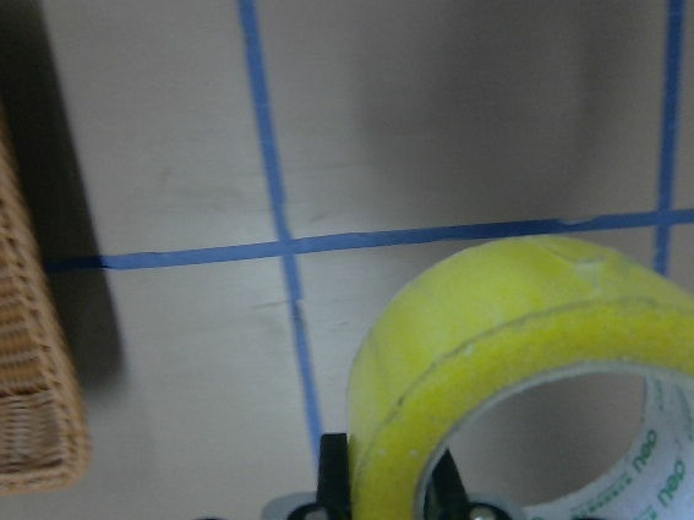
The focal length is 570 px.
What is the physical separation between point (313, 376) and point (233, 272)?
0.091 metres

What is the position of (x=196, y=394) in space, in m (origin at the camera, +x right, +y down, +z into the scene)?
(-0.105, 0.094, 0.393)

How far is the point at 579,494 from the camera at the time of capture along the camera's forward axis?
18.9 centimetres

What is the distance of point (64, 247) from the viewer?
1.195 ft

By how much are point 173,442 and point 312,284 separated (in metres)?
0.159

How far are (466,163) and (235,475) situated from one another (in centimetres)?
27.3

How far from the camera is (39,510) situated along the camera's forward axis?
0.426 metres

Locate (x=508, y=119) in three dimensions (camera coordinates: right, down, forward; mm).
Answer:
(95, -83, 337)

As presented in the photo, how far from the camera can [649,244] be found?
1.171 feet

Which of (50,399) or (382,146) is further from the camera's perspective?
(50,399)

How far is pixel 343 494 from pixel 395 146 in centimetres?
25.1

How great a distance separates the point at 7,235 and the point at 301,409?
0.214 m

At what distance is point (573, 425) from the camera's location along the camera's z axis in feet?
1.295

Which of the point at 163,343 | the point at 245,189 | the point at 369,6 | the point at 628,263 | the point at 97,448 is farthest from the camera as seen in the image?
the point at 97,448

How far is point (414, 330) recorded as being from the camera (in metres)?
0.138

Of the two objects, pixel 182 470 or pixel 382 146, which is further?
pixel 182 470

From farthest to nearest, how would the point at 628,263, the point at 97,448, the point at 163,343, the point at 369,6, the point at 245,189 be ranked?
1. the point at 97,448
2. the point at 163,343
3. the point at 245,189
4. the point at 369,6
5. the point at 628,263

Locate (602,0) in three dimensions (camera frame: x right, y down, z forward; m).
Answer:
(0.142, -0.144, 0.318)

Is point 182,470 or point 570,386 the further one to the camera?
point 182,470

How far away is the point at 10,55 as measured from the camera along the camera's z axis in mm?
332

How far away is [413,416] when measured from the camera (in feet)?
0.395

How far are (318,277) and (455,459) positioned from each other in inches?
6.59

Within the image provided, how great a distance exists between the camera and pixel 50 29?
1.074 feet
